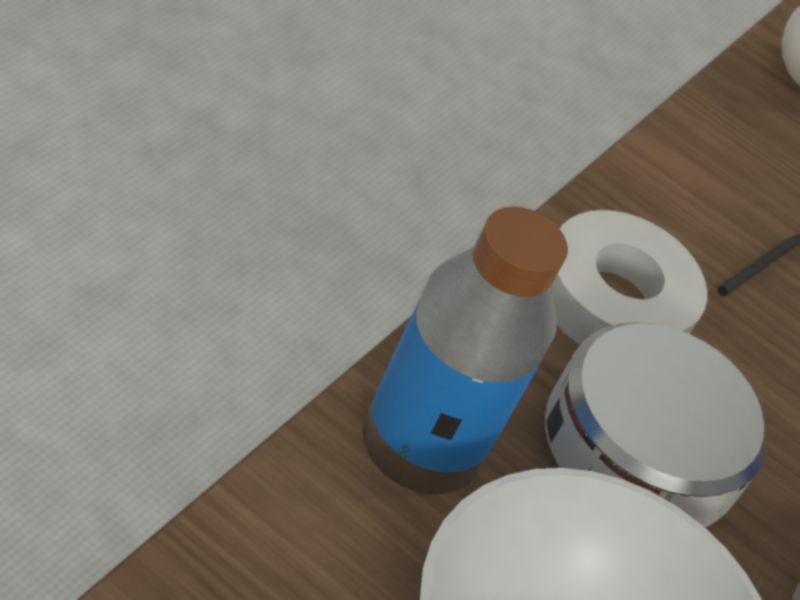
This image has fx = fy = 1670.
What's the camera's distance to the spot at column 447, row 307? approx. 57.8 centimeters
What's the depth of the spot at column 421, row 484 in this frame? approx. 63.1 centimeters
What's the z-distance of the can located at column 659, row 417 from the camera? approx. 64.8 centimeters
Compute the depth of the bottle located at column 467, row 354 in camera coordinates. approx. 57.7 centimeters
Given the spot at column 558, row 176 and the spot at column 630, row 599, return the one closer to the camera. the spot at column 630, row 599
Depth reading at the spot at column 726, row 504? approx. 65.1 centimeters
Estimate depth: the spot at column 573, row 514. approx. 60.9 centimeters
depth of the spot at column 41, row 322 approx. 171.4 centimeters
